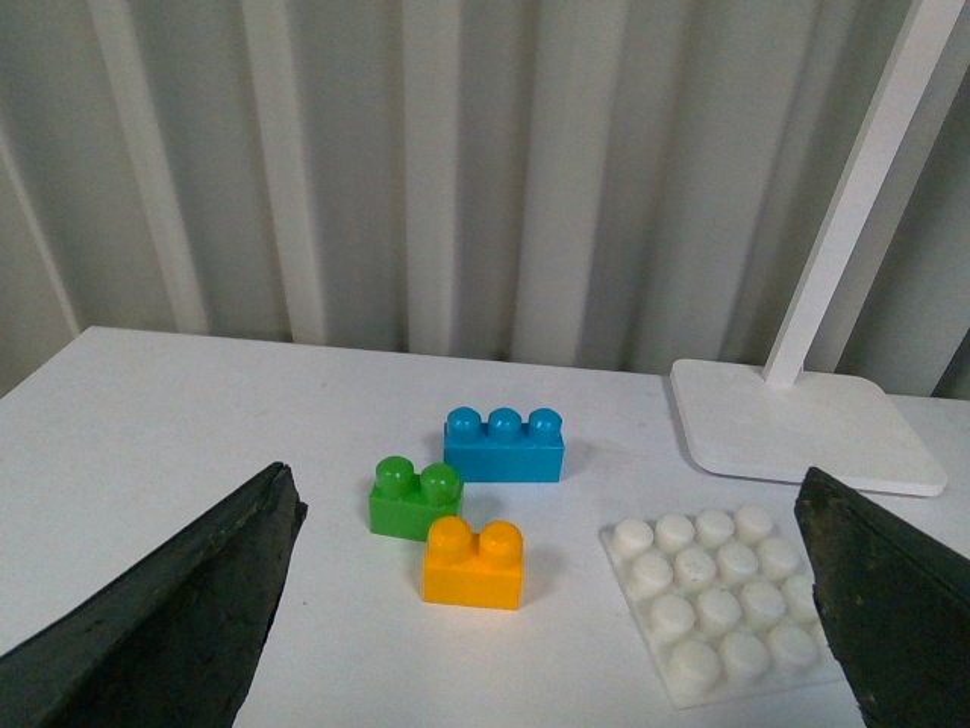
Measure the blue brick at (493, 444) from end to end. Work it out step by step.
Actual span ≈ 9.6 cm
Endpoints: (444, 444), (563, 444)
Span in the image = 563 - 444 = 119 px
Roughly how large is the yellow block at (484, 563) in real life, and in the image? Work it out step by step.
Actual span ≈ 6.4 cm
Endpoints: (424, 557), (524, 568)
Span in the image = sqrt((524 - 424)^2 + (568 - 557)^2) = 101 px
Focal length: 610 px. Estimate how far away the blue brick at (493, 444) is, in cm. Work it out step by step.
Distance = focal length * actual span / span in the image = 610 * 9.6 / 119 = 49.2 cm
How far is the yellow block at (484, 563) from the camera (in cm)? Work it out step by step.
Distance = focal length * actual span / span in the image = 610 * 6.4 / 101 = 38.7 cm
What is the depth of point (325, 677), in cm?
35.9
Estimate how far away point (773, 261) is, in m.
0.649
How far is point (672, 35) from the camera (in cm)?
54.3
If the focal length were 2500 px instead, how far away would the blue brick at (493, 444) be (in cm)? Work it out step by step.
Distance = focal length * actual span / span in the image = 2500 * 9.6 / 119 = 201.7 cm
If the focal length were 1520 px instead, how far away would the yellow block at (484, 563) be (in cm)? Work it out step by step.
Distance = focal length * actual span / span in the image = 1520 * 6.4 / 101 = 96.3 cm
